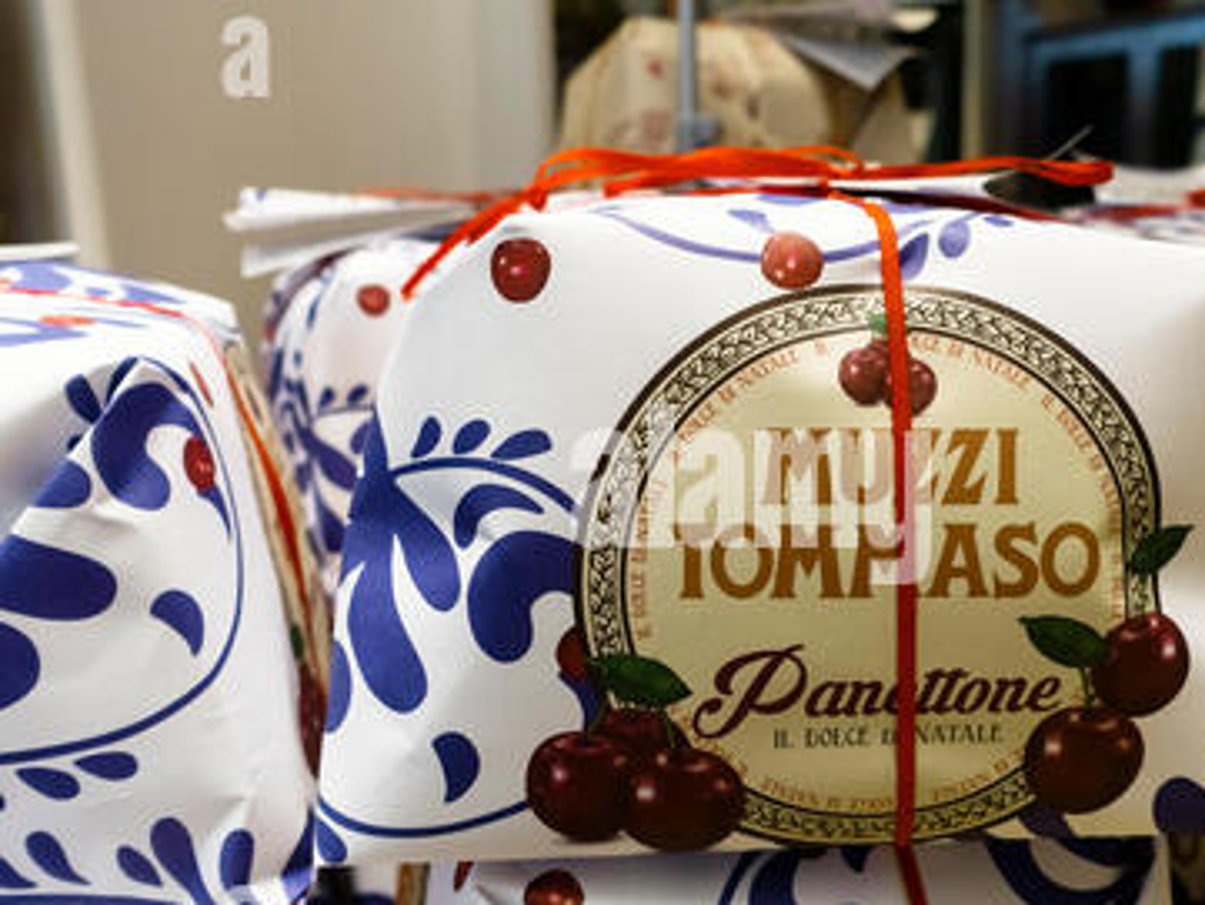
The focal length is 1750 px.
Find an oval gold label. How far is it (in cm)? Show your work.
Location: (819, 549)
Opposite edges: (592, 649), (1126, 415)
Apparent size = sqrt((1126 - 592)^2 + (649 - 415)^2) = 583 px
Physical size ≈ 14.1 cm
Distance from the camera = focal length * physical size / apparent size = 1750 * 14.1 / 583 = 42.3 cm
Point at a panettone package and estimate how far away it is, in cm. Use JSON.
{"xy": [772, 559], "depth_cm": 42.0}
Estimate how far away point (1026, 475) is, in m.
0.42
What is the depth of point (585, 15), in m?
0.56
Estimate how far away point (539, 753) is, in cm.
42.5
